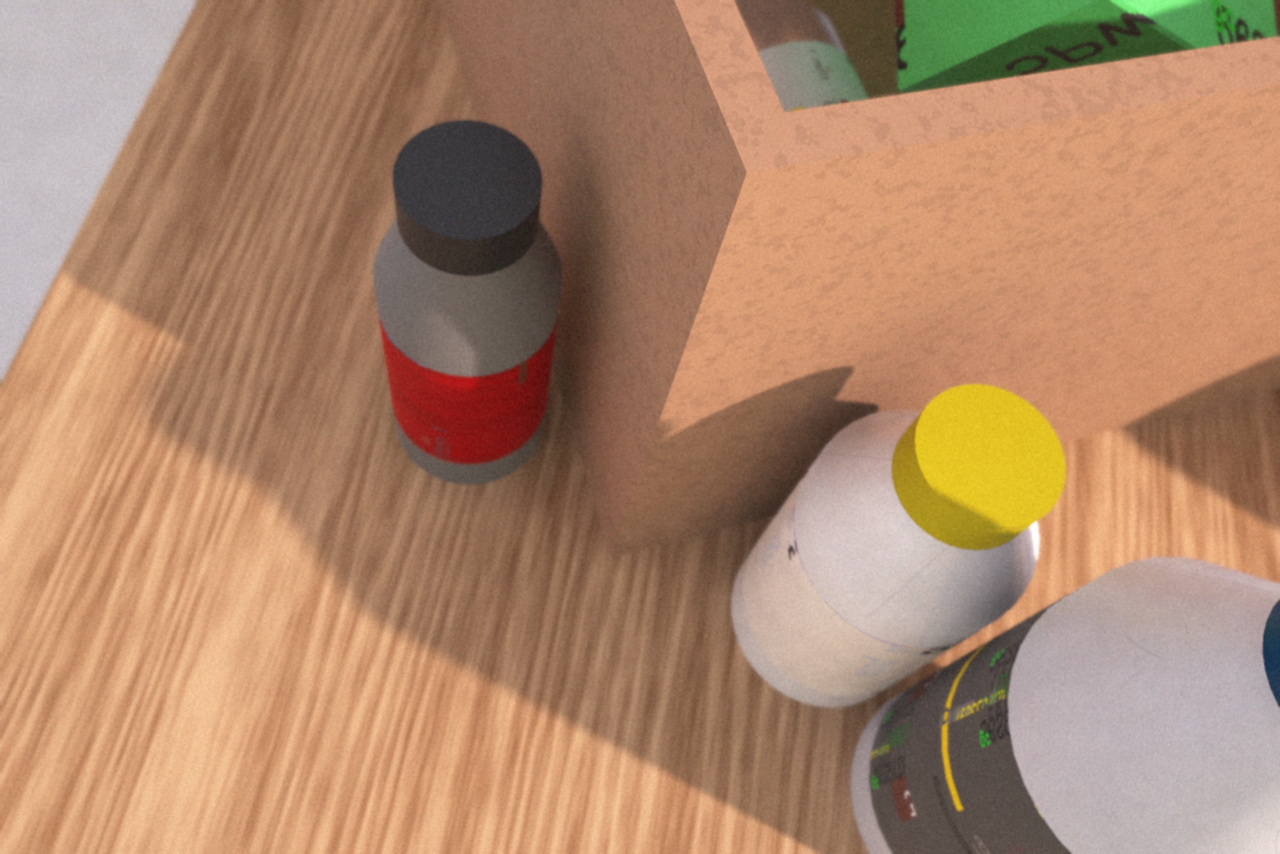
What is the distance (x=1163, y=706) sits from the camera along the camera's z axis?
0.171 metres

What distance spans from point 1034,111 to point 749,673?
0.177m

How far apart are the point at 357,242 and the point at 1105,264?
219mm

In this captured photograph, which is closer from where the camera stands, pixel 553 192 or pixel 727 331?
pixel 727 331

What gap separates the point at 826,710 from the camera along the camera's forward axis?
29.3 cm

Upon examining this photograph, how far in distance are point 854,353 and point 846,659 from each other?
0.076 metres

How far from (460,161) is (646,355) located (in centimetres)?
5.5

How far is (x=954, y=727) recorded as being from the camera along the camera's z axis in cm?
22.5

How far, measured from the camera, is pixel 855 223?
17.4 centimetres

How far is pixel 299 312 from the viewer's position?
32.3cm

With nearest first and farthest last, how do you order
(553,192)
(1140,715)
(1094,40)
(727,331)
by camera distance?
(1140,715)
(727,331)
(1094,40)
(553,192)

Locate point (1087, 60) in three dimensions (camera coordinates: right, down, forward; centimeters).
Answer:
(9.9, -8.1, 23.7)

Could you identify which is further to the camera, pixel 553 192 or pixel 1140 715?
pixel 553 192

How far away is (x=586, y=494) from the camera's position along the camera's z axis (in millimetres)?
310

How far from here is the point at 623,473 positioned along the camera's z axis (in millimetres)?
266

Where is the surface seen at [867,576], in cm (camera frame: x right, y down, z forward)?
(4.7, 3.1, 22.2)

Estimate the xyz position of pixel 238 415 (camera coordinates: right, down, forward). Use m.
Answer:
(-0.115, -0.003, 0.306)

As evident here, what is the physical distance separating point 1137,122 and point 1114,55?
7.5cm

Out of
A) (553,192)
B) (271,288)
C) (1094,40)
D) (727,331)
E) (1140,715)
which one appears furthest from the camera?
(271,288)

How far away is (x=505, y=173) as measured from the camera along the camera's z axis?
21.9 cm

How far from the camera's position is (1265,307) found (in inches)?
10.96

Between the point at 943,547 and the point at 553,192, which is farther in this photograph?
the point at 553,192

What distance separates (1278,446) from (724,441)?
0.710ft
